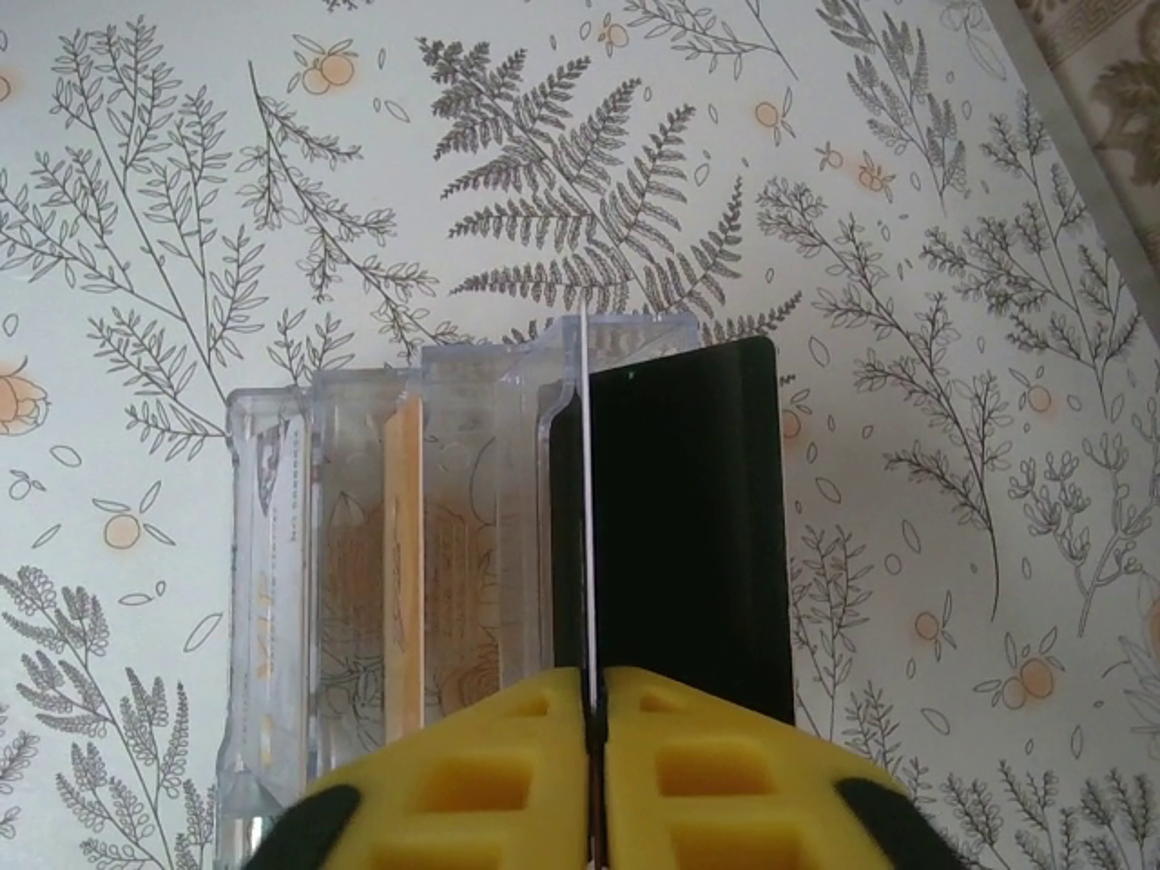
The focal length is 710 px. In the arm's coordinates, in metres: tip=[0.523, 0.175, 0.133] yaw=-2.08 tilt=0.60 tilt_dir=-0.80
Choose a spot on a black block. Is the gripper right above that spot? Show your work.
Black block: pixel (698, 526)
Spot straight below the gripper: (512, 610)
Error right in the image ≈ 0.020 m
Error up in the image ≈ 0.022 m
Image right, in the arm's axes = (cos(yaw), sin(yaw)) = (cos(-2.08), sin(-2.08)) = (-0.487, -0.873)
Image up, in the arm's axes = (-sin(yaw), cos(yaw)) = (0.873, -0.487)
Move = error right * image right + error up * image up = 0.020 * (-0.487, -0.873) + 0.022 * (0.873, -0.487) = (0.009, -0.028) m
Goal = tip + move = (0.523, 0.175) + (0.009, -0.028) = (0.532, 0.147) m
Distance to move = sqrt(0.009^2 + (-0.028)^2) = 0.029 m
Lined up (within 0.02 m)? 0.029 >= 0.02, so no
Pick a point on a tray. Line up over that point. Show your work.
Tray: pixel (274, 546)
Spot straight below the gripper: (512, 610)
Error right in the image ≈ -0.059 m
Error up in the image ≈ 0.020 m
Image right, in the arm's axes = (cos(yaw), sin(yaw)) = (cos(-2.08), sin(-2.08)) = (-0.487, -0.873)
Image up, in the arm's axes = (-sin(yaw), cos(yaw)) = (0.873, -0.487)
Move = error right * image right + error up * image up = -0.059 * (-0.487, -0.873) + 0.020 * (0.873, -0.487) = (0.046, 0.042) m
Goal = tip + move = (0.523, 0.175) + (0.046, 0.042) = (0.569, 0.217) m
Distance to move = sqrt(0.046^2 + 0.042^2) = 0.062 m
Already lined up (within 0.02 m)? 0.062 >= 0.02, so no
